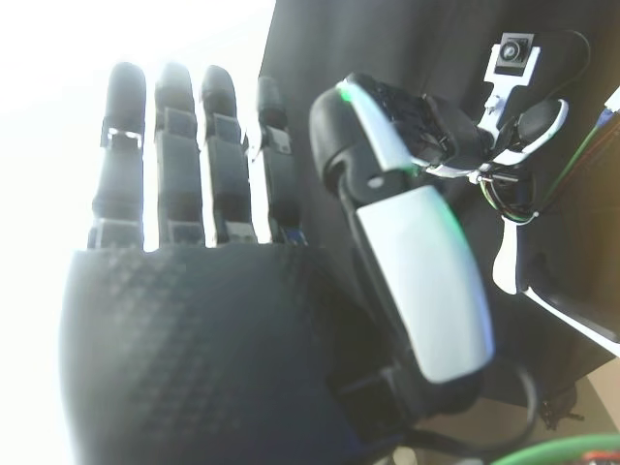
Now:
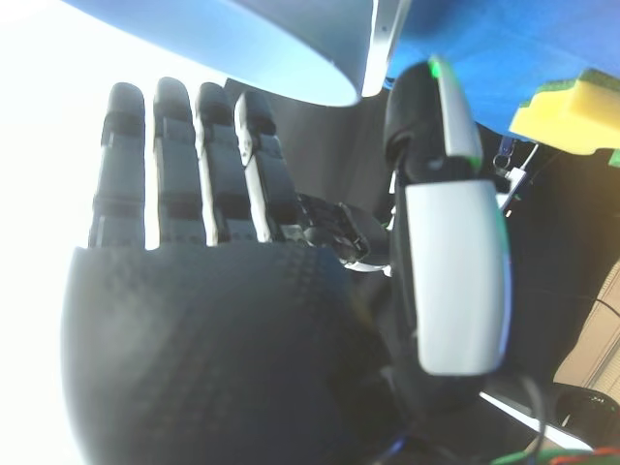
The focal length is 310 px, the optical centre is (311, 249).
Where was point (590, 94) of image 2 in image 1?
out of view
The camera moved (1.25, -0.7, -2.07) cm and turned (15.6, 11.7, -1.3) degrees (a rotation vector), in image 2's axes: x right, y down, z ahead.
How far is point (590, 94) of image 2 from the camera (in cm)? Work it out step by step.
Match in image 1: out of view, so can't triangulate
Depth ≈ 18.5 cm
